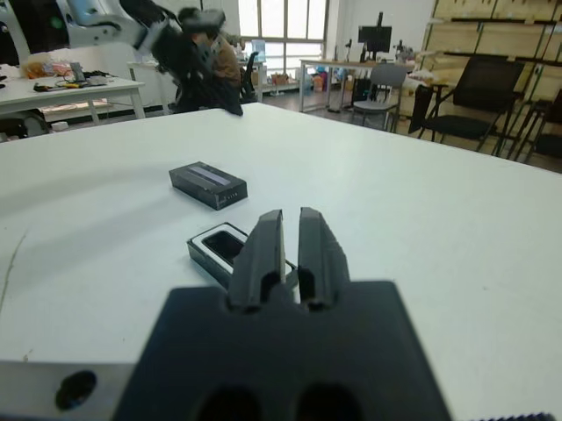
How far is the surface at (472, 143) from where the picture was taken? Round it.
225 centimeters
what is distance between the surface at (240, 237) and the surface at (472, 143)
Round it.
267 centimeters
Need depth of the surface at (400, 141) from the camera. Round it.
67 centimeters
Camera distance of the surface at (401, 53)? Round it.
325 centimeters
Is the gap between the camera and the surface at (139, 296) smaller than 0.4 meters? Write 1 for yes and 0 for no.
1
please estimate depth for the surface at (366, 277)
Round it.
25 centimeters
